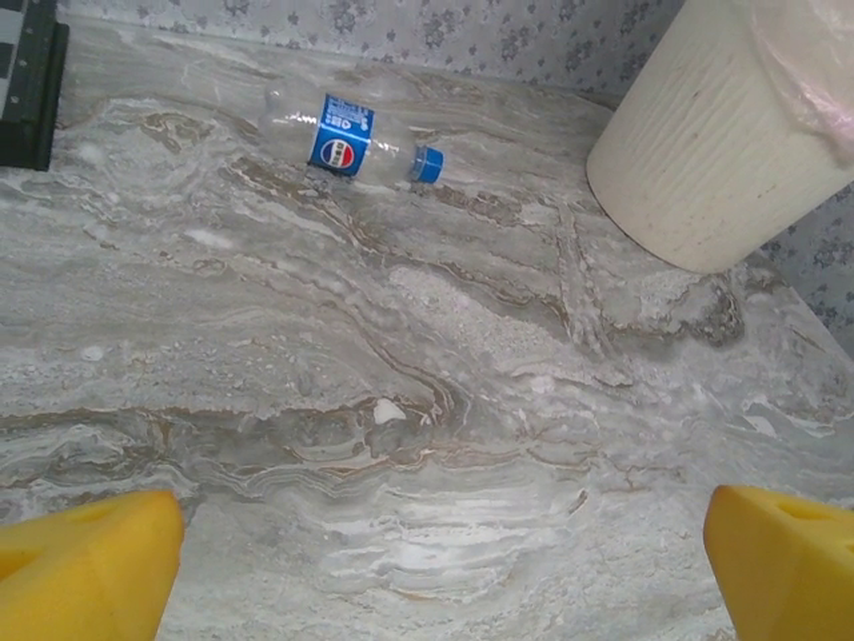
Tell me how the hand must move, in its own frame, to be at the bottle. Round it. Move 10 centimetres to the left, 3 centimetres up and 38 centimetres forward.
